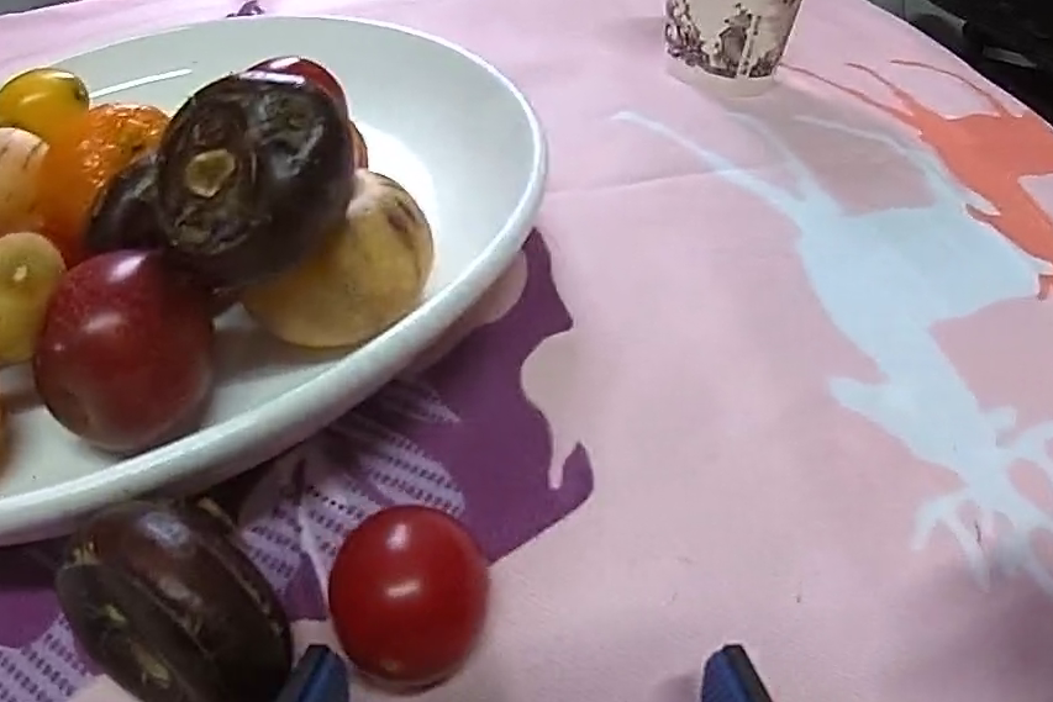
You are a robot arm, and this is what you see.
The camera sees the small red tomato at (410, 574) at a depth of 118 millimetres.
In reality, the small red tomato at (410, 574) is 27 millimetres wide.
